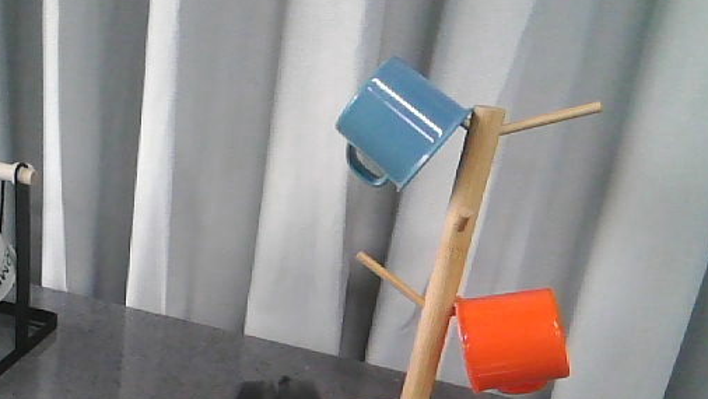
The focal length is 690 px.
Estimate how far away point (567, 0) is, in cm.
57.2
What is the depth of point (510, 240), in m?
0.65
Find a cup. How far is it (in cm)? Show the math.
Position in the image: (395, 123)
Endpoints: (354, 170), (430, 83)
Size in the image = √((430 − 354)² + (170 − 83)²) = 116 px
Actual size ≈ 8.6 cm
Distance = focal length × actual size / size in the image = 690 × 8.6 / 116 = 51.2 cm
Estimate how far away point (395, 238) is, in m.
0.68
